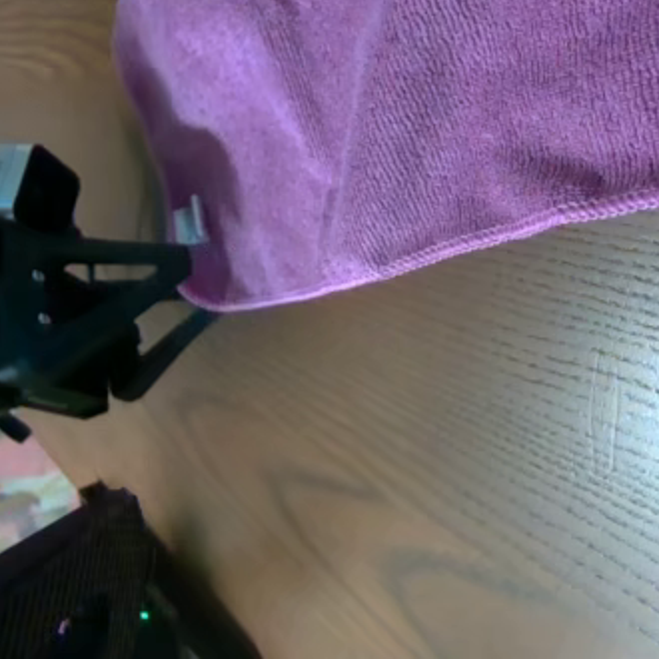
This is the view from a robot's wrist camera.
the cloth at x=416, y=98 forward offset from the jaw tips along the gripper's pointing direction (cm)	14.4
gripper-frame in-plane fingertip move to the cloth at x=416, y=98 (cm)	left: 0.3 / up: 4.3
